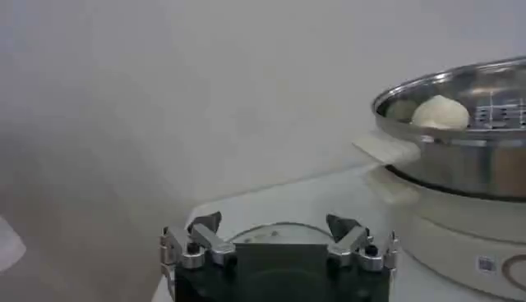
[request] Let me know the depth of the steamer at (460, 164). Measure in centimetres. Reply in plain English.
[reply] 26.9cm from the camera.
[request] Let me know the depth of the point at (433, 58). Measure in centimetres. Reply in plain English.
[reply] 58.6cm from the camera.
[request] Let me know the depth of the point at (224, 73). Measure in centimetres. Reply in plain English.
[reply] 62.3cm from the camera.
[request] Let me know the depth of the point at (19, 176). Measure in centimetres. Reply in plain English.
[reply] 75.6cm from the camera.
[request] Let me know the depth of the point at (207, 20). Measure in centimetres. Reply in plain English.
[reply] 58.3cm from the camera.
[request] Let me know the depth of the point at (337, 155). Measure in centimetres. Reply in plain English.
[reply] 68.4cm from the camera.
[request] what is distance between the steamer at (460, 164) and the point at (24, 209)
Measure in centimetres. Reply in plain English.
[reply] That's roughly 106.1cm.
[request] what's the gap in depth from the point at (435, 276) to the point at (24, 209)
Measure in centimetres. Reply in plain English.
[reply] Around 43.9cm deeper.
